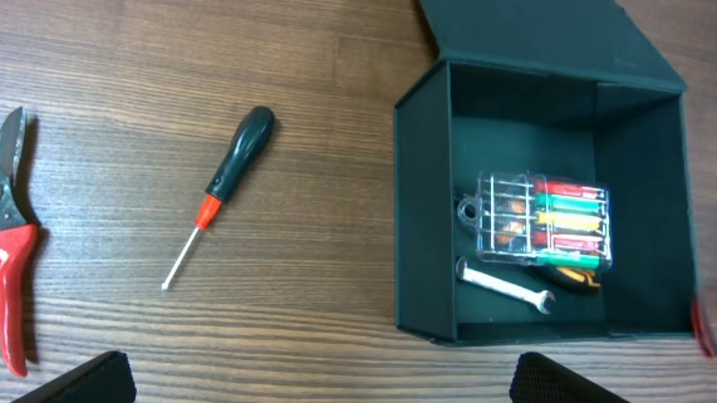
Would pushing the lid toward the gripper mean moving it rightward in the camera's view? Answer: no
From which side should air be blown at the lid to move it toward the photo's middle, right or left? Answer: right
